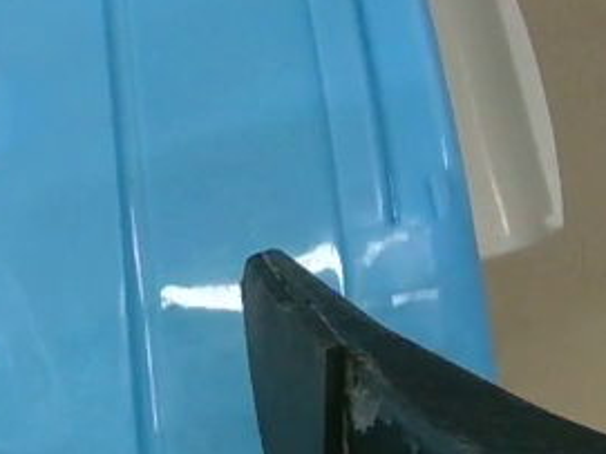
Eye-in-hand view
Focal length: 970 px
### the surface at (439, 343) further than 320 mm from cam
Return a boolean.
False

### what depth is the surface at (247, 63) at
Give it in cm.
19.9 cm

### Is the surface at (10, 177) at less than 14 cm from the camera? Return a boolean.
False

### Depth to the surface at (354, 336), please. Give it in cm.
10.9 cm

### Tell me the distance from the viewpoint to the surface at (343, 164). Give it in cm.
18.6 cm

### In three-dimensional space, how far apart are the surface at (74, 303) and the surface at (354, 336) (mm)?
94 mm

